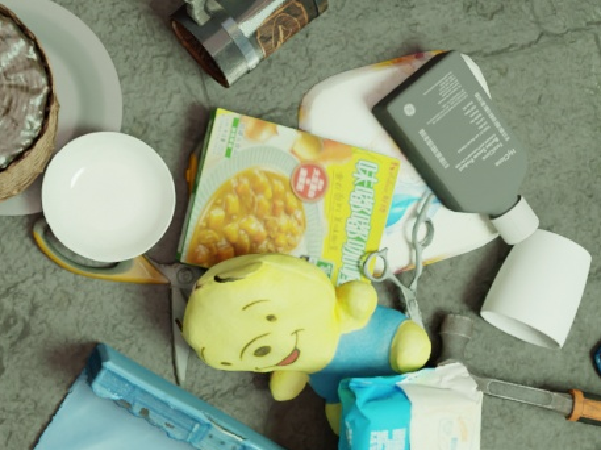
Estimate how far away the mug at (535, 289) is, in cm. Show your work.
Edge pixels: (559, 235), (518, 339)
Real size ≈ 10.4 cm
Size in the image = sqrt((559 - 518)^2 + (339 - 235)^2) = 112 px
Focal length ≈ 1210 px
Distance from the camera = focal length * real size / size in the image = 1210 * 10.4 / 112 = 112.4 cm
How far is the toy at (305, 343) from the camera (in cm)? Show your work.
Edge pixels: (215, 265), (418, 370)
Real size ≈ 19.1 cm
Size in the image = sqrt((418 - 215)^2 + (370 - 265)^2) = 229 px
Distance from the camera = focal length * real size / size in the image = 1210 * 19.1 / 229 = 100.9 cm
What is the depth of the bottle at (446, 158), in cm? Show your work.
Edge pixels: (410, 75), (532, 234)
Real size ≈ 17.7 cm
Size in the image = sqrt((532 - 410)^2 + (234 - 75)^2) = 200 px
Distance from the camera = focal length * real size / size in the image = 1210 * 17.7 / 200 = 107.1 cm
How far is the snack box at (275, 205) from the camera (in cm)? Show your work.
Edge pixels: (187, 181), (383, 233)
Real size ≈ 17.3 cm
Size in the image = sqrt((383 - 187)^2 + (233 - 181)^2) = 203 px
Distance from the camera = focal length * real size / size in the image = 1210 * 17.3 / 203 = 103.1 cm
